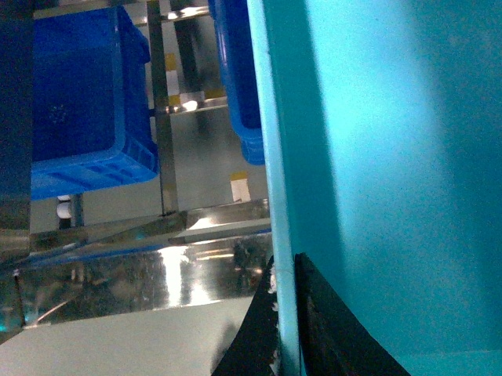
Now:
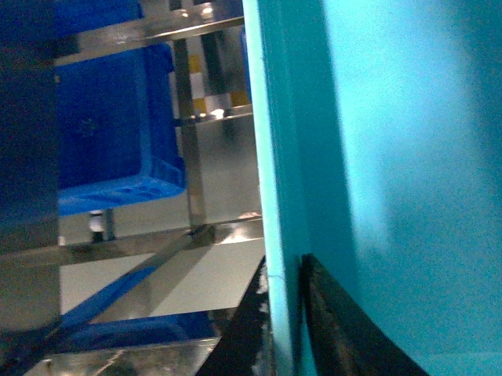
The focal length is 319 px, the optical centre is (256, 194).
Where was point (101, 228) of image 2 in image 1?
[69, 214]
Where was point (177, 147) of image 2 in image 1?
[151, 133]
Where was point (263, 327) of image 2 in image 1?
on the gripper
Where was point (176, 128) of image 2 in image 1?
[151, 118]
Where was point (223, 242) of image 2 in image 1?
[194, 227]
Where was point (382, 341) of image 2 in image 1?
on the gripper
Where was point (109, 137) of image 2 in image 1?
[82, 122]
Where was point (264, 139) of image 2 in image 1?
moved
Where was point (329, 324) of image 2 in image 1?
on the gripper
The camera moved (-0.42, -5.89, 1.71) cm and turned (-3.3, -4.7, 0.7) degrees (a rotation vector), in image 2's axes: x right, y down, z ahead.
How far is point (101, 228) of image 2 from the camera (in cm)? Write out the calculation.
Match in image 1: (69, 214)
Lens distortion: small
With the camera's turn undone = (69, 214) rotated by (3.3, 4.7, -0.7) degrees = (103, 197)
Shift in y = 197 - 228 = -31 px
Pixels from centre = 197 - 194 = 3 px
Depth = (focal length · move down - pixels from centre · move ahead) / shift = (319 · (-5.89) - 3 · 1.71) / (-31) = (-1878.91 - 5.13) / (-31) = -1884.04 / (-31) = 60.8 cm
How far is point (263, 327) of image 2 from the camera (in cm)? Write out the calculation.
Match in image 1: it moves with the camera, so can't triangulate
Depth ≈ 6.8 cm
